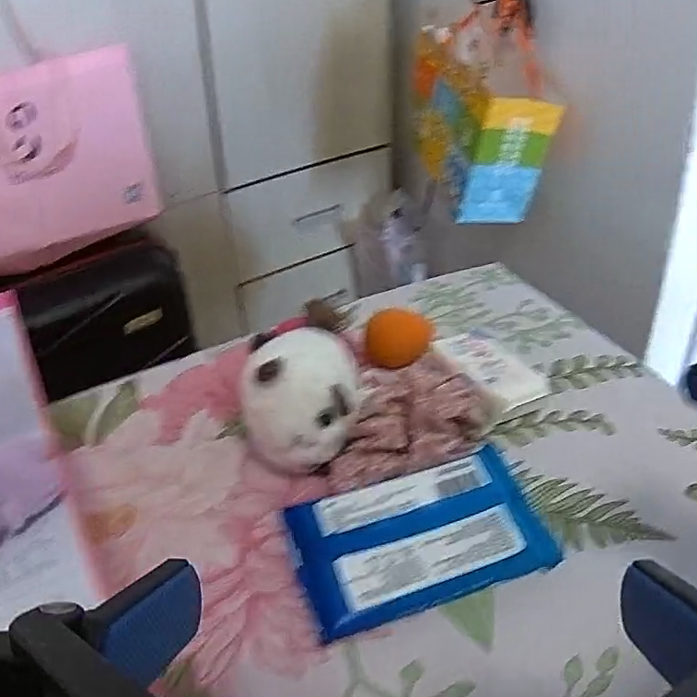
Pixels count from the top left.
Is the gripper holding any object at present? No, the gripper's jaws are open and do not appear to be holding anything.
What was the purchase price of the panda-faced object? The photo cannot tell
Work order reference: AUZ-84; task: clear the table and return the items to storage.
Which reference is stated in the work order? The stated work order reference is AUZ-84.
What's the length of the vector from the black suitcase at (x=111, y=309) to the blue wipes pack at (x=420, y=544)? 66.6 cm
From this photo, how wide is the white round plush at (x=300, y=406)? 7.2 cm
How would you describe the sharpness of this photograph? Somewhat blurry overall
